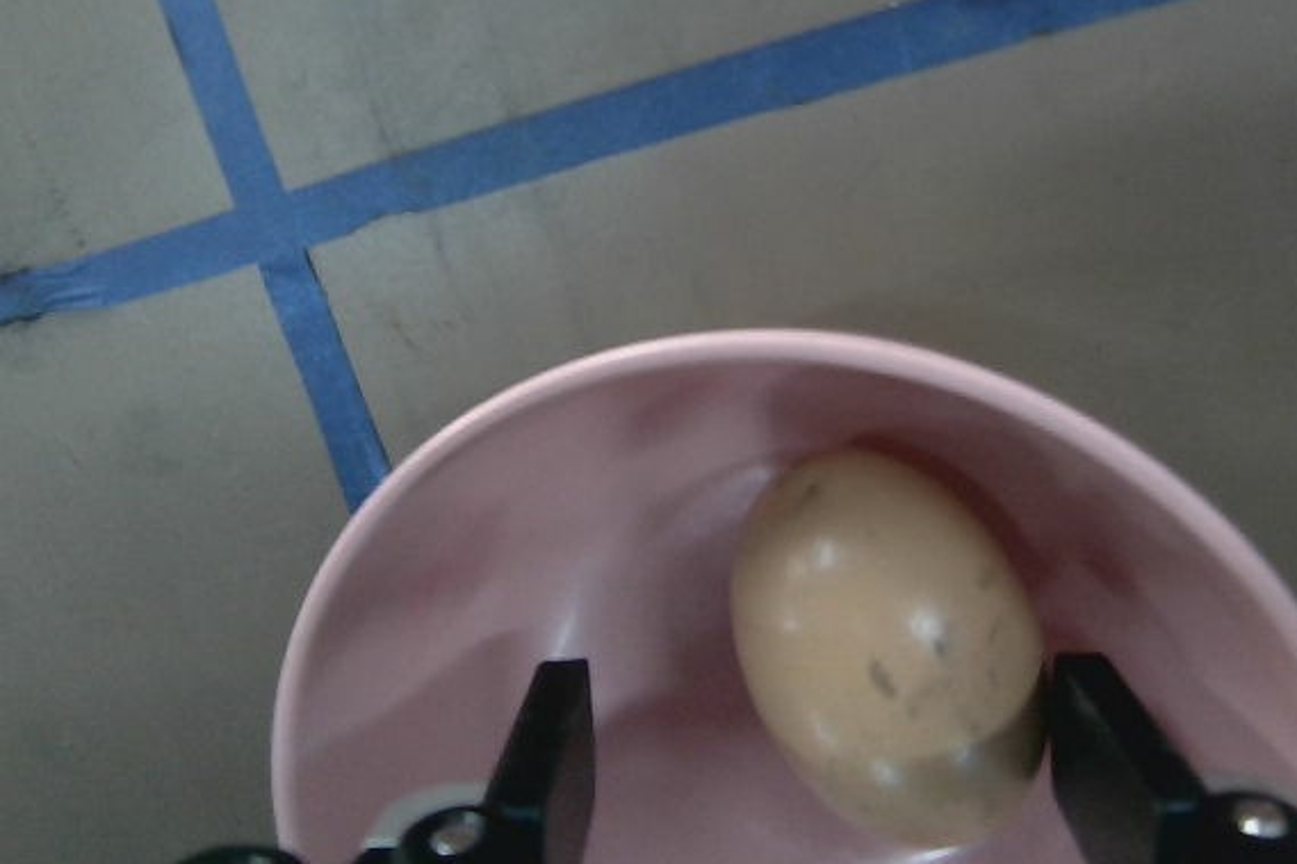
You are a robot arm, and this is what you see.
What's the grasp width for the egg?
approximately 4.0 cm

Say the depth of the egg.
approximately 13.7 cm

